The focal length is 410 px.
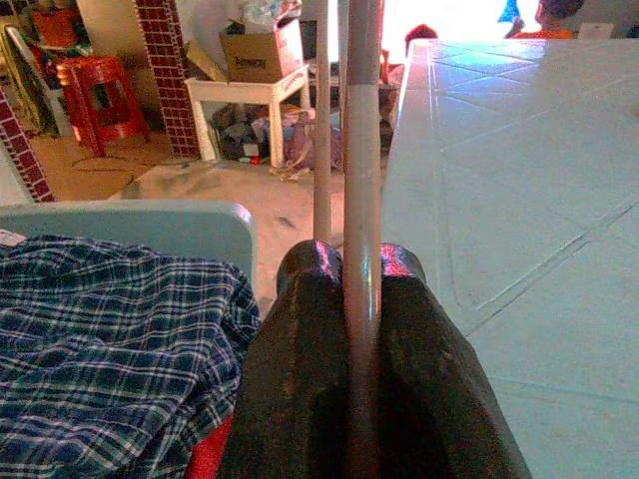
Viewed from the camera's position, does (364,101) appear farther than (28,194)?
No

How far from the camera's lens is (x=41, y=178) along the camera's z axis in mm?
1256

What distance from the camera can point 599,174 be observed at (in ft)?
0.851

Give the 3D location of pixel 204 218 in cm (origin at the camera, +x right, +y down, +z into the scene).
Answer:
(-12.4, -2.1, 42.7)

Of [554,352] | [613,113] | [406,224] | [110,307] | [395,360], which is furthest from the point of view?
[613,113]

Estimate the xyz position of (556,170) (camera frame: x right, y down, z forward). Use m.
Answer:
(0.156, -0.045, 0.267)

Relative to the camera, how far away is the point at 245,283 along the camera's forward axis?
1.246ft

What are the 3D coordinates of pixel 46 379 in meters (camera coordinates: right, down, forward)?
(-0.158, 0.081, 0.230)

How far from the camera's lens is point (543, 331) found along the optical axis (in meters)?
0.151

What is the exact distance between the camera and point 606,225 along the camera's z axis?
0.688ft

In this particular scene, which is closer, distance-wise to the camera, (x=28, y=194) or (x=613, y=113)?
(x=613, y=113)

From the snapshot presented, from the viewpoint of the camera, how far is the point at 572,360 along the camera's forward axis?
0.139m

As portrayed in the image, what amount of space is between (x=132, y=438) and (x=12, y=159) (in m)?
1.286

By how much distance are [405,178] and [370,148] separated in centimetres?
19.3

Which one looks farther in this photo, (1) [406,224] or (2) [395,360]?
(1) [406,224]

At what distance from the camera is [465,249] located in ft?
0.637

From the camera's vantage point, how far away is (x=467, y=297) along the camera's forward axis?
166 millimetres

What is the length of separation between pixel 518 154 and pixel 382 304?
0.267 m

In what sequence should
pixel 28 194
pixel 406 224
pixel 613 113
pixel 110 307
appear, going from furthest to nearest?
pixel 28 194 → pixel 613 113 → pixel 110 307 → pixel 406 224

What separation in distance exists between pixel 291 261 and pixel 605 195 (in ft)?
0.759

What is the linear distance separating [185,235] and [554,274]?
352 mm

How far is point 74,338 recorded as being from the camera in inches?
10.21

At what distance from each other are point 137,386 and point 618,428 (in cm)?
23.3
